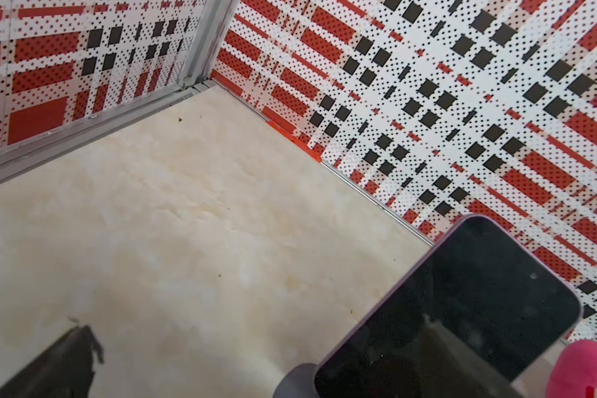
Prompt: If the plush toy at (581, 390) is to end up where the purple-edged phone at (479, 285) is now, must it go right or left in the camera view?
Response: left

Prompt: If this picture were rotated 180 degrees, would the plush toy at (581, 390) end up to the right or left of the purple-edged phone at (479, 285)?
Response: left

Prompt: In top-left-origin pixel coordinates, would checking whether the y of the plush toy at (581, 390) is below the y of the purple-edged phone at (479, 285) numerically return true?
Response: no

